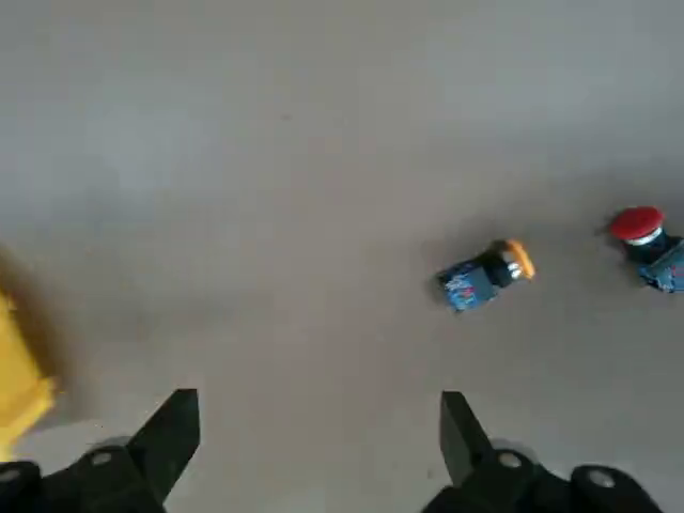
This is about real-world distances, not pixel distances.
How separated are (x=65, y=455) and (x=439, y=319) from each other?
0.42 m

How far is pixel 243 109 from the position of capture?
13.69 inches

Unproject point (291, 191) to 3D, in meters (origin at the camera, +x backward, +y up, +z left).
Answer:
(-0.367, 0.062, 0.046)

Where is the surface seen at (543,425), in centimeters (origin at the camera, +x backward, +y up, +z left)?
(-43.4, -17.3, -21.1)

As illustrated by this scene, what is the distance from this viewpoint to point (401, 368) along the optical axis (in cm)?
41.5

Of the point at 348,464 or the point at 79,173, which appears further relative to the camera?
the point at 348,464

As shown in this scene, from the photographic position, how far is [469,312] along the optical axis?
39.9 cm

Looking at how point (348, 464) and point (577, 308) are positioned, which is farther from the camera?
point (348, 464)

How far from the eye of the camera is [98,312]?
1.303 ft

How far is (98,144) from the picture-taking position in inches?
13.98

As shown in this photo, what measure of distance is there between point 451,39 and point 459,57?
0.050 ft

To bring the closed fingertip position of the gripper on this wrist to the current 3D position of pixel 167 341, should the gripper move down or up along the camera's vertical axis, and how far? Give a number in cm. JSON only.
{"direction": "down", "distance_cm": 2.7}

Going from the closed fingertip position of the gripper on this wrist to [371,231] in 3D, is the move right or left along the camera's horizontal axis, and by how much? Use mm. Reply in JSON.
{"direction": "right", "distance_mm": 33}

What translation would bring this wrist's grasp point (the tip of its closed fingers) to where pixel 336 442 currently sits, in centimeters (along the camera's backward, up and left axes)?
(-28.3, -14.1, 0.0)

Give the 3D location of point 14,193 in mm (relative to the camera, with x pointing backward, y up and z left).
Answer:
(-366, 61, 294)

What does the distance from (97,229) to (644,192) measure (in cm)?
49.6

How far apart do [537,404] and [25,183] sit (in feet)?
1.75

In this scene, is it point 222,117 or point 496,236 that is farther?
point 496,236

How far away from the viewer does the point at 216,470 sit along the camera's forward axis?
1.470ft

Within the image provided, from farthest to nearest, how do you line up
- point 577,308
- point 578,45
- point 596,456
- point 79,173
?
point 596,456, point 577,308, point 79,173, point 578,45

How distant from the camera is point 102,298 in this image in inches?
15.49

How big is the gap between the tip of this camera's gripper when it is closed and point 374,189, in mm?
243

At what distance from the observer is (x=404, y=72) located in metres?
0.34

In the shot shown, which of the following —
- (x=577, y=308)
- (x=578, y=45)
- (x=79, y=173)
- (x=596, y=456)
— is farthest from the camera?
(x=596, y=456)

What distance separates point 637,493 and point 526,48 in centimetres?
34.7

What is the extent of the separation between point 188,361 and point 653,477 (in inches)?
20.23

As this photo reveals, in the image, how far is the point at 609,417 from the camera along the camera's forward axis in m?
0.43
